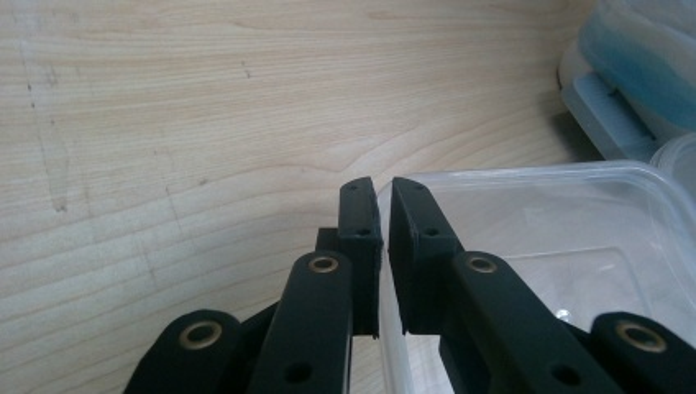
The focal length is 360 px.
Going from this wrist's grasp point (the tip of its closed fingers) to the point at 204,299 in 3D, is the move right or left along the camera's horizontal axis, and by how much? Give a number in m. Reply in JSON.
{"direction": "left", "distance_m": 0.068}

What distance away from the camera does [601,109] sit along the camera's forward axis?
0.22 m

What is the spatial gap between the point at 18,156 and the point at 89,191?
0.03 metres

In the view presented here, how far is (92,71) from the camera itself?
175mm

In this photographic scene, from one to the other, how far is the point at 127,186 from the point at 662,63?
0.27 meters

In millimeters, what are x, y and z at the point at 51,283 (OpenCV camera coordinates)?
(-112, 32, 134)

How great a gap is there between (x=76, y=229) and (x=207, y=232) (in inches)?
1.98

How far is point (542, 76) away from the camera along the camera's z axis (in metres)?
0.27

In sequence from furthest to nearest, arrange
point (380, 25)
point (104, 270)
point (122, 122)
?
point (380, 25) → point (122, 122) → point (104, 270)

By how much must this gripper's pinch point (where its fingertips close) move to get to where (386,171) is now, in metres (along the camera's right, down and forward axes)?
(0.011, -0.016, 0.083)

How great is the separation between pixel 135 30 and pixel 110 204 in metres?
0.10

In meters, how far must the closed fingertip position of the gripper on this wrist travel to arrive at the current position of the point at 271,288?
0.07

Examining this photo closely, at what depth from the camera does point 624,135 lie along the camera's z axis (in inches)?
8.27

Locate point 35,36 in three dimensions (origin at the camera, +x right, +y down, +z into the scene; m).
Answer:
(-0.155, -0.080, 0.175)

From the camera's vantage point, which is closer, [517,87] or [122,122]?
[122,122]

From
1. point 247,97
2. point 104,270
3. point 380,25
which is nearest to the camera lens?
point 104,270

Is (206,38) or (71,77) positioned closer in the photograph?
(71,77)

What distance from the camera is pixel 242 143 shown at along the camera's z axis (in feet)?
0.59

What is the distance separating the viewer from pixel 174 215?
15.6 centimetres

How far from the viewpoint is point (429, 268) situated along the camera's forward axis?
0.257 ft

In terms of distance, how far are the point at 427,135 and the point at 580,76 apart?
0.11 meters

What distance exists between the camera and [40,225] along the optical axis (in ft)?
0.46

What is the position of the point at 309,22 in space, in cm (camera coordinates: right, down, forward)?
(-2.5, -11.3, 22.9)

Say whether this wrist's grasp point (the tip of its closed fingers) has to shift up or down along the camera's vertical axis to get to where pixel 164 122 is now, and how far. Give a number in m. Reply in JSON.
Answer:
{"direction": "up", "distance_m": 0.039}

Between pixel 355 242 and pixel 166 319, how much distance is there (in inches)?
3.96

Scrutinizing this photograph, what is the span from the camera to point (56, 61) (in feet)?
0.56

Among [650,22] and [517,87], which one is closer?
[650,22]
